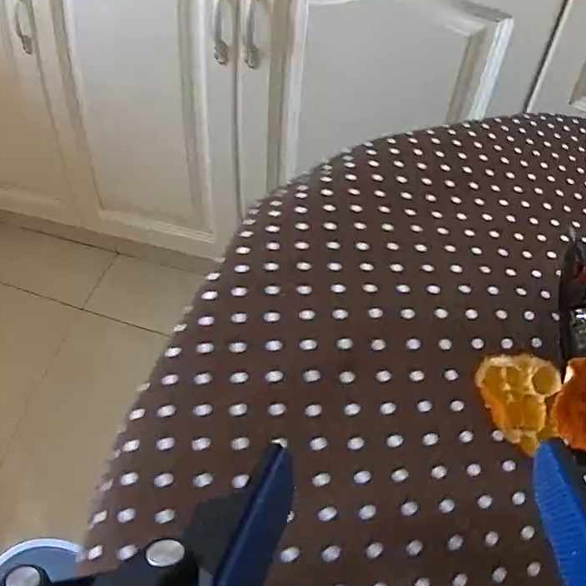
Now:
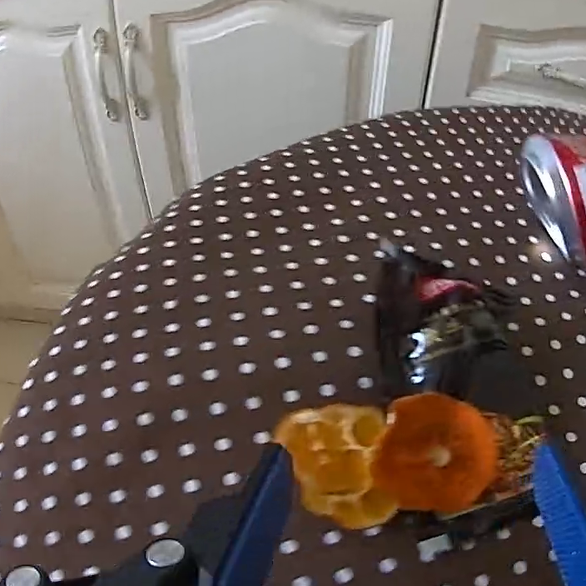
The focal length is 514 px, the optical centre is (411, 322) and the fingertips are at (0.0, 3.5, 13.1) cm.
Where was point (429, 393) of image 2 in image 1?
out of view
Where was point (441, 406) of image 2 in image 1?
out of view
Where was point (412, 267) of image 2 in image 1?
[583, 254]
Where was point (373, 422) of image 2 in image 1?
[549, 374]
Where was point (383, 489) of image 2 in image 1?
[558, 429]
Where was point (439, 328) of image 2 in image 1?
out of view
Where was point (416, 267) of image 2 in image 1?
out of view
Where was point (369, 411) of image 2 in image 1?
[547, 365]
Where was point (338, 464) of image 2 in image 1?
[519, 405]
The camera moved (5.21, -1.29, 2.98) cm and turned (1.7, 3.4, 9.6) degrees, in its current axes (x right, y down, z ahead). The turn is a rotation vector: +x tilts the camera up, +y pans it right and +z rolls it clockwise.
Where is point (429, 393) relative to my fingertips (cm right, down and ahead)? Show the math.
Match in image 1: out of view, so can't triangulate
Depth by eye: about 15.5 cm
Right of the camera = (x - centre x) * depth / focal length = (429 - 411) * 15.5 / 514 = 0.5 cm
Down from the camera = (y - centre y) * depth / focal length = (393 - 322) * 15.5 / 514 = 2.1 cm
From the fingertips = (right, down, depth) - fingertips = (0.5, 2.1, 15.5) - (0.0, 3.5, 13.1) = (0.5, -1.4, 2.4) cm
Between the fingers? no
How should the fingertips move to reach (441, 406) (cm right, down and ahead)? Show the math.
Match in image 1: out of view, so can't triangulate
Depth by eye: about 14.8 cm
Right of the camera = (x - centre x) * depth / focal length = (441 - 411) * 14.8 / 514 = 0.9 cm
Down from the camera = (y - centre y) * depth / focal length = (406 - 322) * 14.8 / 514 = 2.4 cm
From the fingertips = (right, down, depth) - fingertips = (0.9, 2.4, 14.8) - (0.0, 3.5, 13.1) = (0.9, -1.1, 1.7) cm
Between the fingers? no
